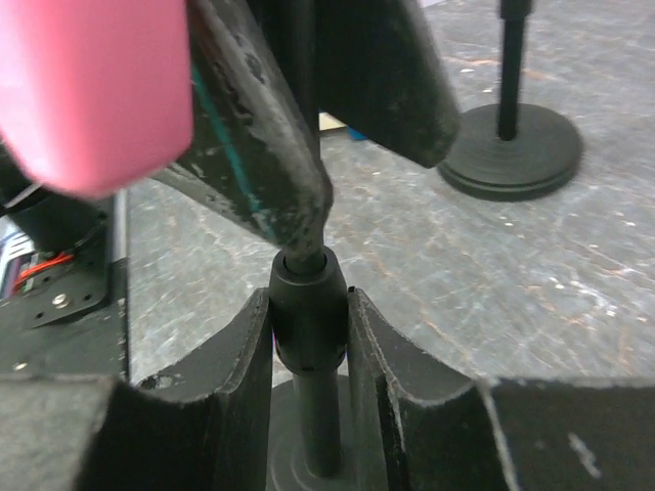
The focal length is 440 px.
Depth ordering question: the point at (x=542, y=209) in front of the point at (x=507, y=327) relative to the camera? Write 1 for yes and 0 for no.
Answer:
0
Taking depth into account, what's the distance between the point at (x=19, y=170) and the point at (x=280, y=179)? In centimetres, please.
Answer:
~33.5 cm
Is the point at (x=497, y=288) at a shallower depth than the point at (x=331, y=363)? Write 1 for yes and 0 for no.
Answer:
0
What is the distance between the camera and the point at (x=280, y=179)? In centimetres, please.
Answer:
~6.2 cm
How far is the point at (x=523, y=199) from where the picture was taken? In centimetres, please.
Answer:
~33.6 cm
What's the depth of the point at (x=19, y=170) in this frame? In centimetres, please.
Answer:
~31.4 cm
